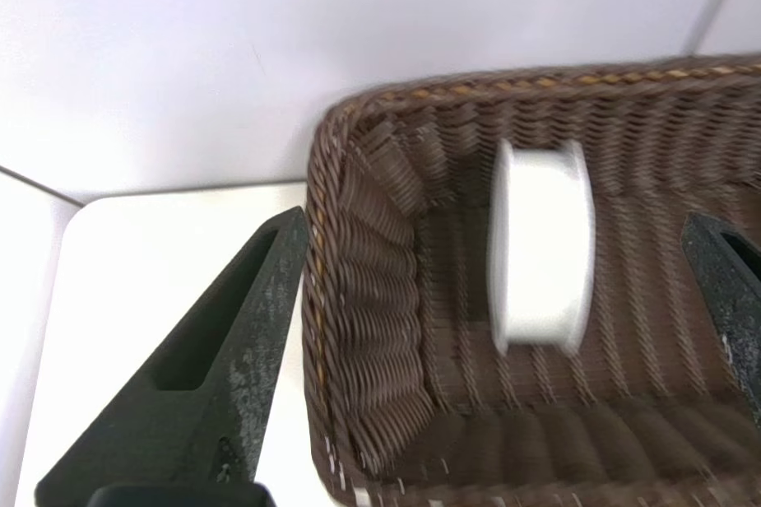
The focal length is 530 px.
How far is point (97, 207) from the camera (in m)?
0.390
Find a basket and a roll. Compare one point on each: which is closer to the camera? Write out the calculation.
Basket: pixel (360, 315), depth ≈ 26.1 cm
Roll: pixel (541, 257), depth ≈ 23.2 cm
Compare the depths: 23.2 < 26.1
Answer: roll
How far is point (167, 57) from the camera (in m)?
0.248
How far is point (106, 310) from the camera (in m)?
0.363
